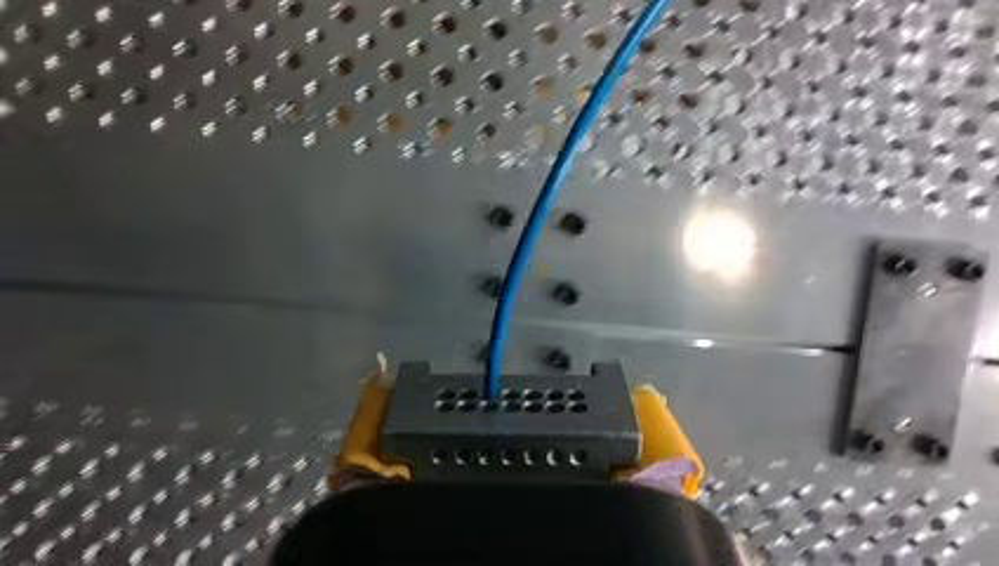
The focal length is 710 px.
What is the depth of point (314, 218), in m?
0.292
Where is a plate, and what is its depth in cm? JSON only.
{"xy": [913, 343], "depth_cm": 30.9}
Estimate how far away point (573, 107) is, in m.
0.290
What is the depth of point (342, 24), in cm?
28.0
